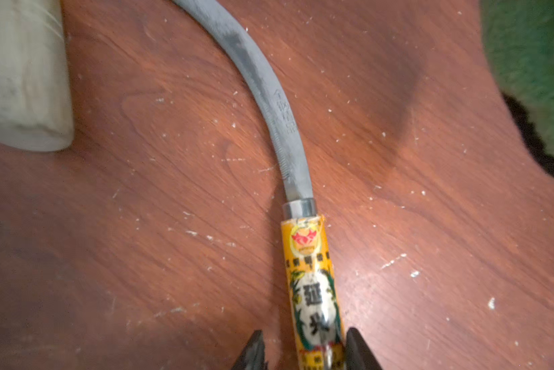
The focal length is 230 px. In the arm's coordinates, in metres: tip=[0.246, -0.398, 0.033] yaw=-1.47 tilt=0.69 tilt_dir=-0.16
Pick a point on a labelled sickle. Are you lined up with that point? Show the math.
Labelled sickle: at (311, 297)
Spot straight below the gripper: (306, 336)
Gap right in the picture ≈ 0.001 m
Gap up in the picture ≈ 0.016 m
Picture right, in the arm's axes = (cos(yaw), sin(yaw)) = (cos(-1.47), sin(-1.47)) = (0.101, -0.995)
Picture up, in the arm's axes = (-sin(yaw), cos(yaw)) = (0.995, 0.101)
Move = gap right × picture right + gap up × picture up = 0.001 × (0.101, -0.995) + 0.016 × (0.995, 0.101) = (0.016, 0.001) m
Goal = tip + move = (0.246, -0.398) + (0.016, 0.001) = (0.262, -0.397) m
Length of the move = √(0.016² + 0.001²) = 0.016 m
Lined up (within 0.02 m)? 0.016 < 0.02, so yes
